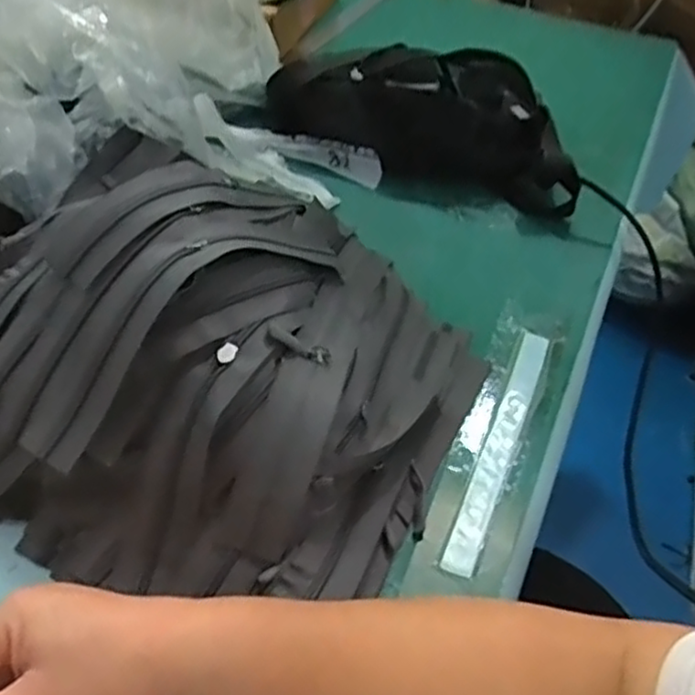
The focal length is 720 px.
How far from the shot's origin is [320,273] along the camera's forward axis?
507 mm

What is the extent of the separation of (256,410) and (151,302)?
8.5 centimetres

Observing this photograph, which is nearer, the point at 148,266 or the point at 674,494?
the point at 148,266

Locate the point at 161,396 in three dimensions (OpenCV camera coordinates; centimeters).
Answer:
(-10.5, 2.8, 40.7)

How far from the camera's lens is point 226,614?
0.32 m

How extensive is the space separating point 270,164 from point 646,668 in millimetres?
527

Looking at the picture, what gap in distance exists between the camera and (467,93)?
27.05 inches

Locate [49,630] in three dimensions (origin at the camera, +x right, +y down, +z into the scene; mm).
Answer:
(-126, 120, 306)

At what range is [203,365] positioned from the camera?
0.41 metres

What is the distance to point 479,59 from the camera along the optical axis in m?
0.71

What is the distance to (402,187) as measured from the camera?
69.0 centimetres

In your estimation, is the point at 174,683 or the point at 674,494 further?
the point at 674,494

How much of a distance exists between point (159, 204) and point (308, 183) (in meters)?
0.25

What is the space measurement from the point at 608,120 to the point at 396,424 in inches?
23.84

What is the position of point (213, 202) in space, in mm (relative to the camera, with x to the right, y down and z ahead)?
(-86, -93, 464)

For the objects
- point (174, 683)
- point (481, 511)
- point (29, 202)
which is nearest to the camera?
point (174, 683)

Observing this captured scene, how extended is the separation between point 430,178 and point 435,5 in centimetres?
63.3

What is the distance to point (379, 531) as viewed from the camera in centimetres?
43.0

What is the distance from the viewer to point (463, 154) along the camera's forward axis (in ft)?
2.25

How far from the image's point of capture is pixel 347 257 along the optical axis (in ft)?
1.86

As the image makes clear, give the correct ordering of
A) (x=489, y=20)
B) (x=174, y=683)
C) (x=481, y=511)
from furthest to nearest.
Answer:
1. (x=489, y=20)
2. (x=481, y=511)
3. (x=174, y=683)

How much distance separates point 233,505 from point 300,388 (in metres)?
0.08

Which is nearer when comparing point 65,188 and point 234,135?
point 65,188
